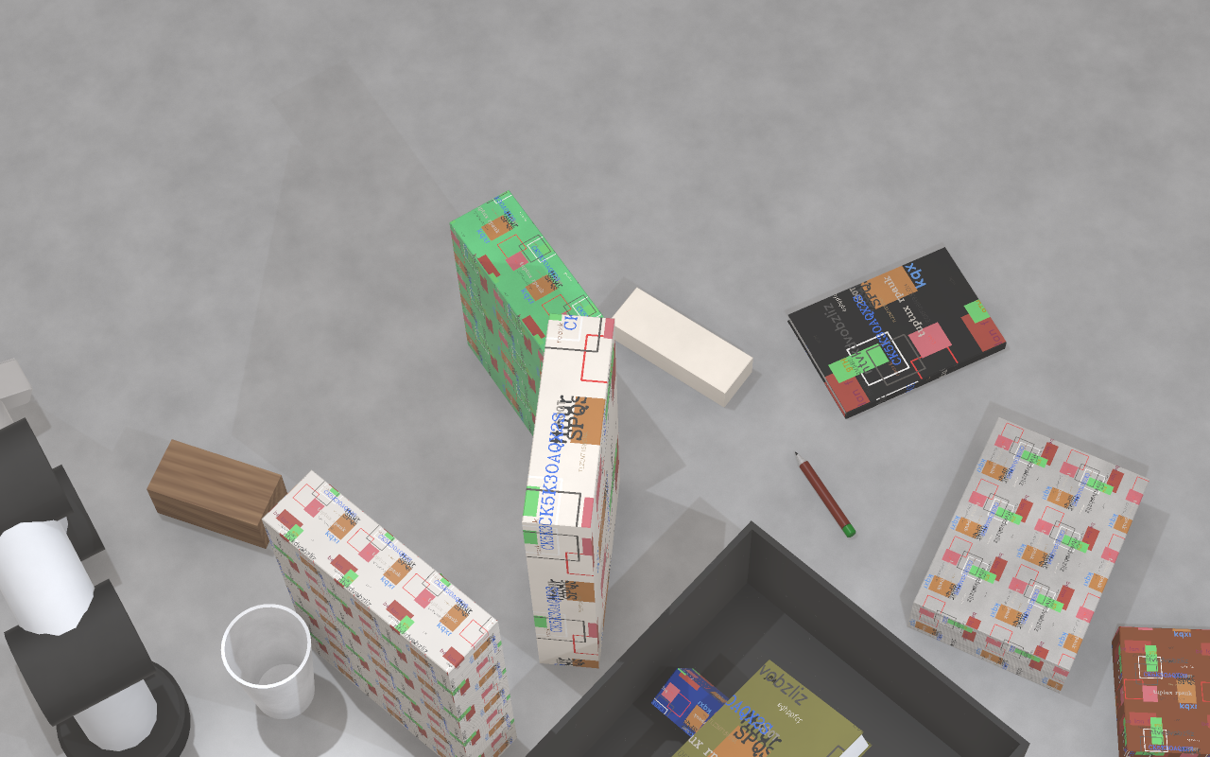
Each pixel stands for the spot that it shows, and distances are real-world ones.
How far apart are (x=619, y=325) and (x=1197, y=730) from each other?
642 millimetres

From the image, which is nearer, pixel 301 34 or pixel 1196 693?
pixel 1196 693

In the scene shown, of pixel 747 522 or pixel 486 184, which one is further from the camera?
pixel 486 184

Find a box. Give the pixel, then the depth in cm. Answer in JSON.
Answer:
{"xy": [392, 623], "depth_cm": 173.1}

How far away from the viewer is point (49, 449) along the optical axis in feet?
6.935

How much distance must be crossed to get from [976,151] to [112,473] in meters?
0.906

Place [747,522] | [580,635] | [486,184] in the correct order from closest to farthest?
[580,635] < [747,522] < [486,184]

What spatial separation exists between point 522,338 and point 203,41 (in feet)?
2.006

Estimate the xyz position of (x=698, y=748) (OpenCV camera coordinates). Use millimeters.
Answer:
(77, 305, 1845)

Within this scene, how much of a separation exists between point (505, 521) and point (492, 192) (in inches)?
14.24

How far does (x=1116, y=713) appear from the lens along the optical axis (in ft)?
6.450

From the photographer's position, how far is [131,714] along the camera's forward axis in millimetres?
1889

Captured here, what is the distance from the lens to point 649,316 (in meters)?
2.135

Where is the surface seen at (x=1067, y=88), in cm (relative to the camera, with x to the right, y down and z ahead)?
(47.2, -29.6, 228.6)

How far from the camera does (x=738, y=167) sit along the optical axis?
224.9 cm

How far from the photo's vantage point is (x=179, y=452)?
205.2 centimetres

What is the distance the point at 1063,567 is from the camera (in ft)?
6.475

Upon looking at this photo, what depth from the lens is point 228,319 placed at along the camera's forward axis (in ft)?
7.143
